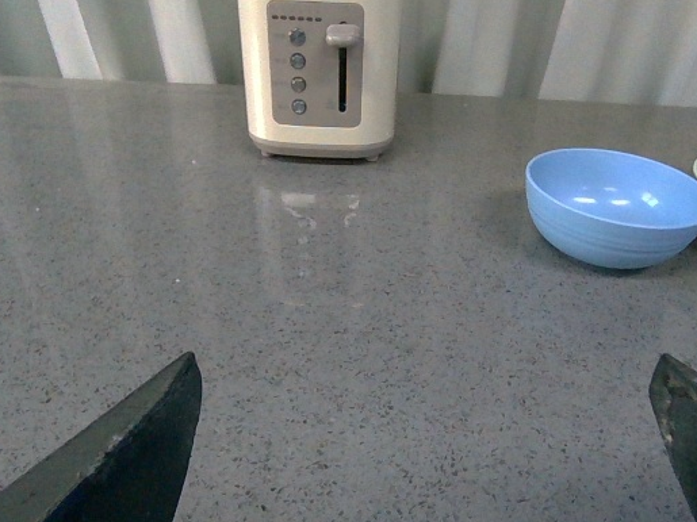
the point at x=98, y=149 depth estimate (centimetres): 59.1
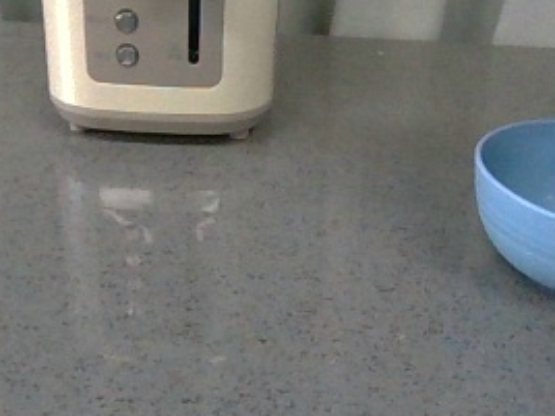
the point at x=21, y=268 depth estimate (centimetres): 41.0
